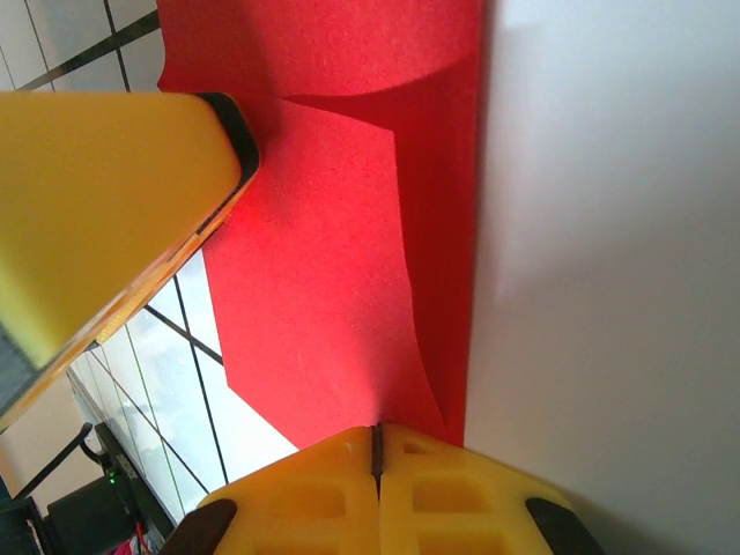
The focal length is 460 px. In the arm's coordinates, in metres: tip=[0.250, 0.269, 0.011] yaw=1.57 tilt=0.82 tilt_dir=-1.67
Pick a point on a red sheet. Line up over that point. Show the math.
Red sheet: at (340, 260)
Where the gripper would land: (389, 444)
Offset right in the picture ≈ -0.010 m
Offset up in the picture ≈ 0.038 m
Picture right, in the arm's axes = (cos(yaw), sin(yaw)) = (cos(1.57), sin(1.57)) = (0.001, 1.000)
Picture up, in the arm's axes = (-sin(yaw), cos(yaw)) = (-1.000, 0.001)
Move = offset right × picture right + offset up × picture up = -0.010 × (0.001, 1.000) + 0.038 × (-1.000, 0.001) = (-0.038, -0.010) m
Goal = tip + move = (0.250, 0.269) + (-0.038, -0.010) = (0.212, 0.259) m
Length of the move = √((-0.038)² + (-0.010)²) = 0.039 m
Lined up to begin with (within 0.02 m)? 0.039 ≥ 0.02, so no
